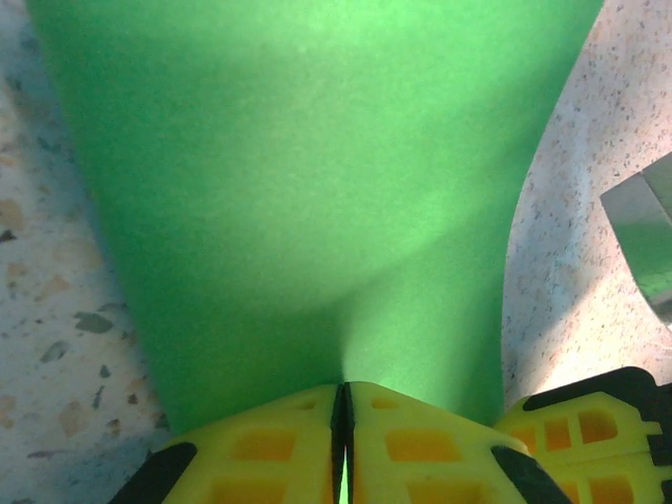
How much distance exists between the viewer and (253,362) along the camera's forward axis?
0.075 meters

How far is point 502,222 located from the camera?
0.118 meters

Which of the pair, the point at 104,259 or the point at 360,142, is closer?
the point at 104,259

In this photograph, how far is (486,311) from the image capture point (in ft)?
0.412

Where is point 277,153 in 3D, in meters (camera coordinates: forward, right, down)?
(0.069, -0.010, -0.017)

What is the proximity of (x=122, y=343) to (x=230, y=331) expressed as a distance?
1.7 centimetres

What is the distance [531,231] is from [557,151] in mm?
28

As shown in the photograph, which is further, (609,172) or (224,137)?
(609,172)

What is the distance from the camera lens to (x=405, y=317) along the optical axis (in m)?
0.101

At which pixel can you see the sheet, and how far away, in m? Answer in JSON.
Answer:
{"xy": [315, 189], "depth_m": 0.076}

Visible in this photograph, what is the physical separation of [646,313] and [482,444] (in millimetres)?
244

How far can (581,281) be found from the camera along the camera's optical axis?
170 mm

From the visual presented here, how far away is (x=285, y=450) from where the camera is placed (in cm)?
7.0

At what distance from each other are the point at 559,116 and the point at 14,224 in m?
0.143

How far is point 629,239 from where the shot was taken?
0.078m

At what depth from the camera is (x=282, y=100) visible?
0.222 feet

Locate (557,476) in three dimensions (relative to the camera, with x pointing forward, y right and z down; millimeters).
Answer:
(115, 63, 64)
